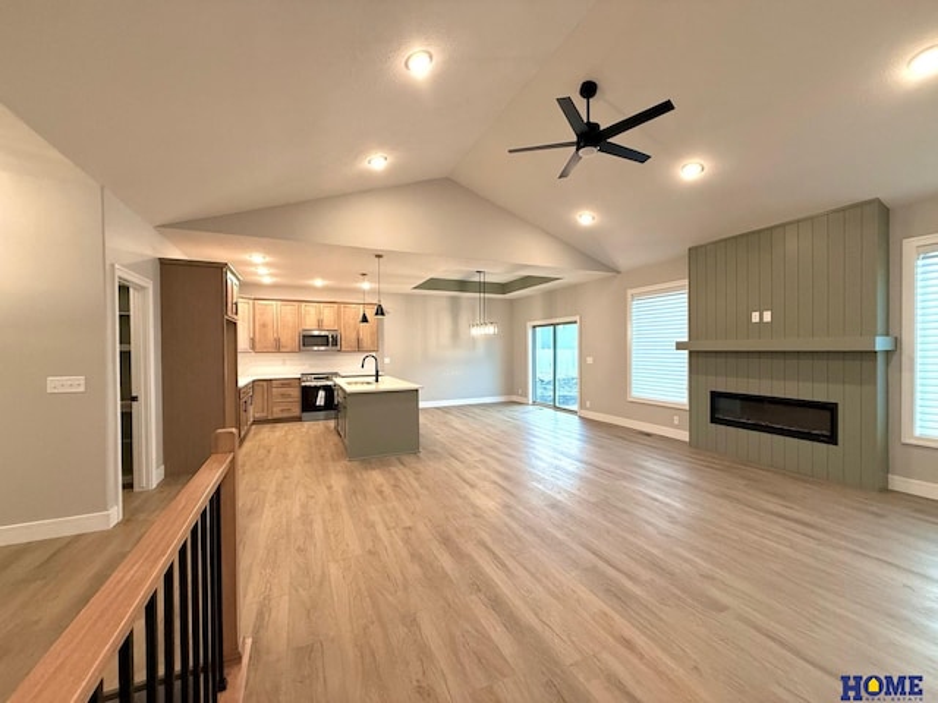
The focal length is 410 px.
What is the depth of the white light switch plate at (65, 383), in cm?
302.7
